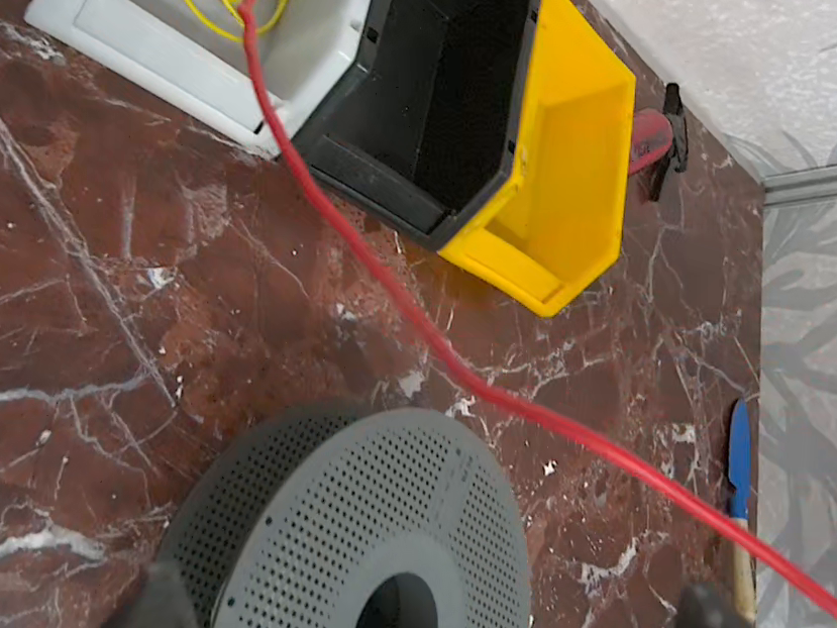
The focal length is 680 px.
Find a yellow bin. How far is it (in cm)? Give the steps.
Pixel: (567, 236)
Opposite edges: (512, 296), (608, 47)
Size in the image = √((608 - 512)² + (296 - 47)²) = 267 px
Physical size ≈ 18.7 cm
Distance = focal length · physical size / size in the image = 680 · 18.7 / 267 = 47.6 cm
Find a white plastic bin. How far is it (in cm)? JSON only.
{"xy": [110, 4], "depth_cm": 28.2}
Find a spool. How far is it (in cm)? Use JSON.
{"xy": [345, 539], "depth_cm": 30.7}
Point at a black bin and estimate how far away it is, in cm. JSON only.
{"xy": [406, 139], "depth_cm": 45.0}
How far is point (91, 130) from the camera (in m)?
0.314
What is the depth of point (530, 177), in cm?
54.3
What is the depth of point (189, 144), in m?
0.347
